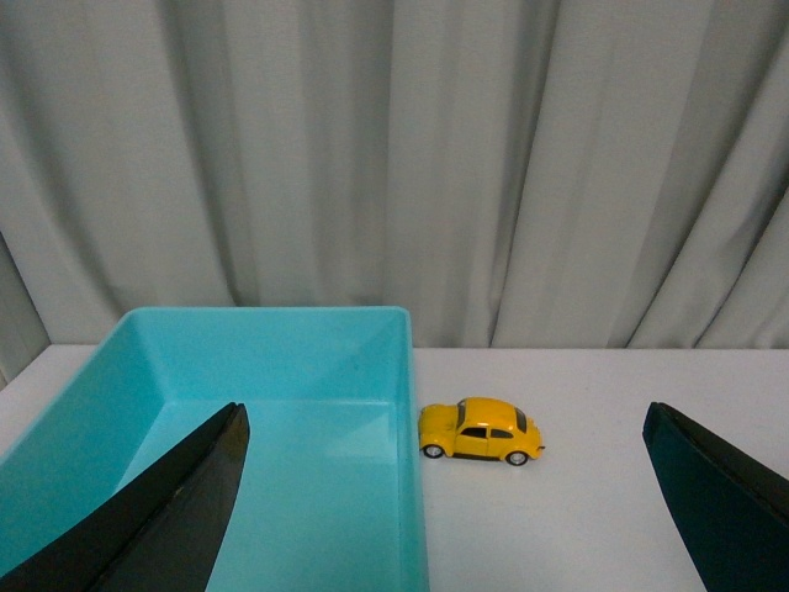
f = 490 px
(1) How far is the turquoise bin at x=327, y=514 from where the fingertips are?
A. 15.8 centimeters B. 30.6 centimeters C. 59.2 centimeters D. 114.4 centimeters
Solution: B
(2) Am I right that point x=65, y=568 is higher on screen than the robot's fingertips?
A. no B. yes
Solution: A
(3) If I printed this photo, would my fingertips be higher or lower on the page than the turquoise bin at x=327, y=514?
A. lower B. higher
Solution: B
